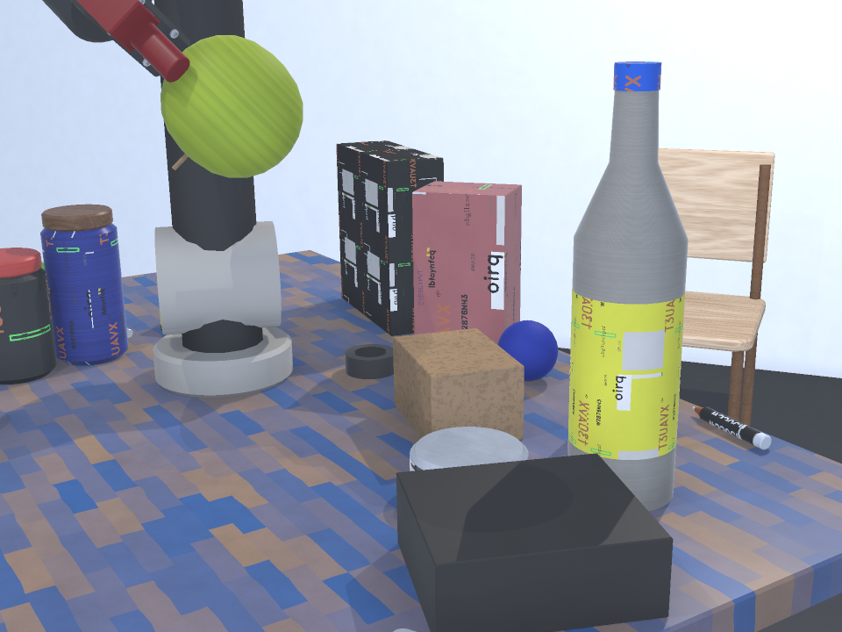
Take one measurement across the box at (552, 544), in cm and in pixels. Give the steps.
Actual size ≈ 16.2 cm
Edges: (403, 559), (668, 533)
Apparent size = √((668 - 403)² + (559 - 533)²) = 266 px
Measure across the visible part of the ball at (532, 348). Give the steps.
Actual size ≈ 5.4 cm
Edges: (513, 323), (549, 371)
Apparent size = √((549 - 513)² + (371 - 323)²) = 60 px
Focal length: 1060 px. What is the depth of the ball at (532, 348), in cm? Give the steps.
Distance from the camera = focal length × actual size / apparent size = 1060 × 5.4 / 60 = 95.4 cm
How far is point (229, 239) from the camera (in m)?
0.949
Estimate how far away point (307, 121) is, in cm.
408.4
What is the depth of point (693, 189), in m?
2.835
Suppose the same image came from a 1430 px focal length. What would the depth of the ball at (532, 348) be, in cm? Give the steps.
Distance from the camera = focal length × actual size / apparent size = 1430 × 5.4 / 60 = 128.7 cm
